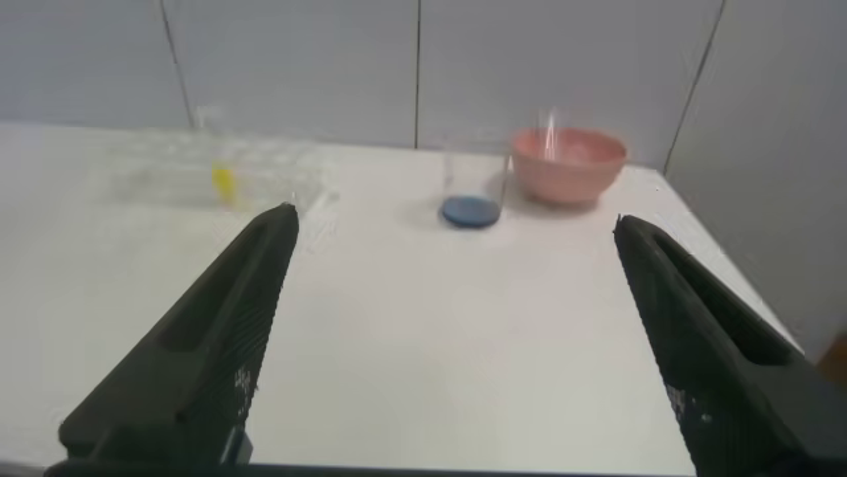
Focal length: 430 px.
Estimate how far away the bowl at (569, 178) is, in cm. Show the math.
Physical size ≈ 12.7 cm
Edge pixels: (514, 165), (624, 165)
Size in pixels = 624 - 514 = 110 px
Depth = focal length × physical size / size in pixels = 430 × 12.7 / 110 = 49.6 cm
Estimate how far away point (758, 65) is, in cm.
57.2
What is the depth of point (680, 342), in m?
0.09
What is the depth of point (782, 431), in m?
0.07
